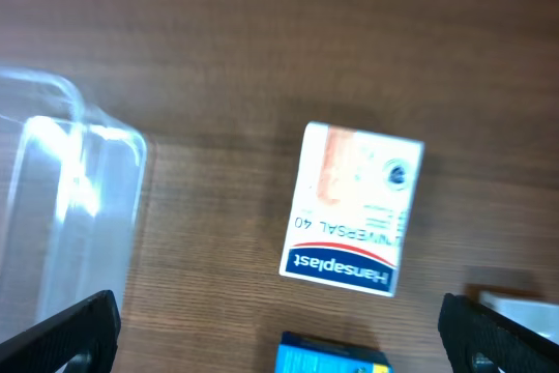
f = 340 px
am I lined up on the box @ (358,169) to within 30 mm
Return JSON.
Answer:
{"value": false}
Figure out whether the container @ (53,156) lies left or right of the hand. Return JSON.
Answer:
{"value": "left"}
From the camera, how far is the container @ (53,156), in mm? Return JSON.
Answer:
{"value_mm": 277}
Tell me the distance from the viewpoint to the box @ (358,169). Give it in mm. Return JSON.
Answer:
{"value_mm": 226}
